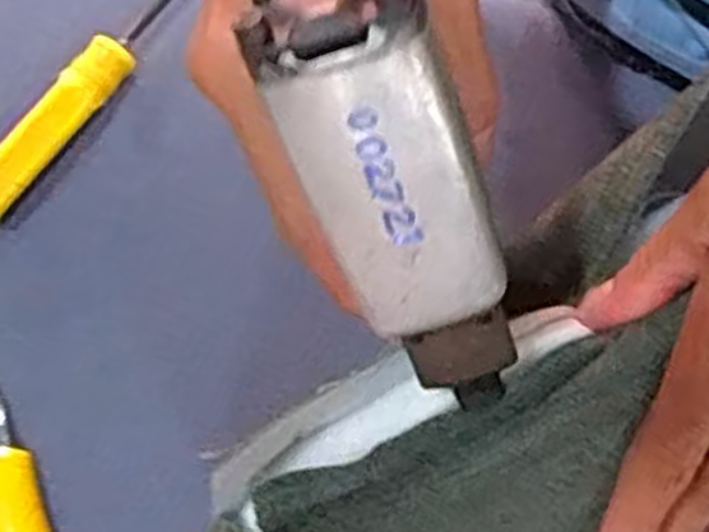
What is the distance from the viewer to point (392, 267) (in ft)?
0.815

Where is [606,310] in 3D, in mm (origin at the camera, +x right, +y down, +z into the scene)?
(78, 14, 299)

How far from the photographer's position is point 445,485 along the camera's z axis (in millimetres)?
294

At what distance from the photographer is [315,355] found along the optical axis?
19.05 inches

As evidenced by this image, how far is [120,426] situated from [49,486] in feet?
0.137

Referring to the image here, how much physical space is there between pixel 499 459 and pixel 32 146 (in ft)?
1.099

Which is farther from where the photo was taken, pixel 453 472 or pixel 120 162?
pixel 120 162

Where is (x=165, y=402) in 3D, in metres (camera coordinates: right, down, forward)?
(-0.092, 0.067, 0.510)

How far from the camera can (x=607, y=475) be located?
29.6 cm

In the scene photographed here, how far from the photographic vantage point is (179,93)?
0.553m

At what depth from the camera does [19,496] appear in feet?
1.641

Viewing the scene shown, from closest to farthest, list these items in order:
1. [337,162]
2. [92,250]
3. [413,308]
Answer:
1. [337,162]
2. [413,308]
3. [92,250]

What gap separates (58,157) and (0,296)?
0.252 feet

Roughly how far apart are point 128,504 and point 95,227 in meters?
0.146

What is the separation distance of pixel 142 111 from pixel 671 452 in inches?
14.49

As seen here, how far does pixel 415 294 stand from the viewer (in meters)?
0.253

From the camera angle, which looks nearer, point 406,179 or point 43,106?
point 406,179

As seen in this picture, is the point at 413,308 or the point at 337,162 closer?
the point at 337,162

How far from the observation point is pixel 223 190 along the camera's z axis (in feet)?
1.767

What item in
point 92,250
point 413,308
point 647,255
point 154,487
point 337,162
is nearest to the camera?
point 337,162

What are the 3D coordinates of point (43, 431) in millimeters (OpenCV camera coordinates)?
(-150, 81, 516)

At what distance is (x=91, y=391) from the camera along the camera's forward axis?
520mm

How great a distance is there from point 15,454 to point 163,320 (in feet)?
0.304
